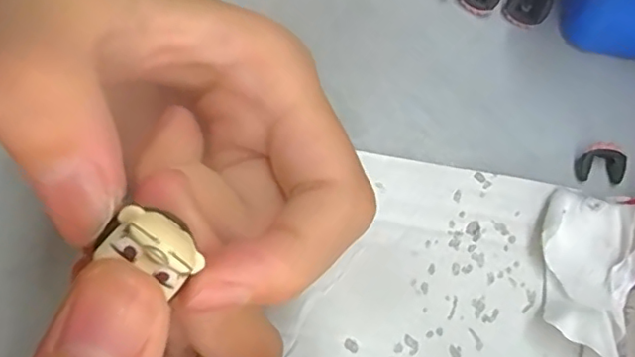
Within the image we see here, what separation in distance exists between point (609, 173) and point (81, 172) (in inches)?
7.00

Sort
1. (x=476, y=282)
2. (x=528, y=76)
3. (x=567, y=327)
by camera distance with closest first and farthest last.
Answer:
(x=567, y=327)
(x=476, y=282)
(x=528, y=76)

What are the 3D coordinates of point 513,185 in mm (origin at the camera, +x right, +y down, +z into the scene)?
(68, 2, 198)

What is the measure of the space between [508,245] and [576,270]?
0.02m

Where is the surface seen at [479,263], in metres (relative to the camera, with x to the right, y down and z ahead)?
(0.054, 0.028, 0.190)

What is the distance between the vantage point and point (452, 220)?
196mm

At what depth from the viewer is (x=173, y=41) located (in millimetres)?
125

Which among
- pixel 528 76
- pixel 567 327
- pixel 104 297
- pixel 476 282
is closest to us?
pixel 104 297

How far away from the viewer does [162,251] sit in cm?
8.8

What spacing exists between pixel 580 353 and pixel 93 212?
0.15m

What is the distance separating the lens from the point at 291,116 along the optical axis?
12.4cm

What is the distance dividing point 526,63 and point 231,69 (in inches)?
5.41

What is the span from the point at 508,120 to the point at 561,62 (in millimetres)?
33

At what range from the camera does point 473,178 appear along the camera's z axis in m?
0.20

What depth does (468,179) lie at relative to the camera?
0.657 ft

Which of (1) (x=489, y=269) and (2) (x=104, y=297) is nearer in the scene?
(2) (x=104, y=297)

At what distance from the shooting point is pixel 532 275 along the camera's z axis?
18.9cm

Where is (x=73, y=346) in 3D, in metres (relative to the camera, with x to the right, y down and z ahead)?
(-0.036, 0.025, 0.083)

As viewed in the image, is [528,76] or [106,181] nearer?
[106,181]

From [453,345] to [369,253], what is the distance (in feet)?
0.13

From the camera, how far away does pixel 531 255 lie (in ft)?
0.63

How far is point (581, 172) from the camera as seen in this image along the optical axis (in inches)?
7.94
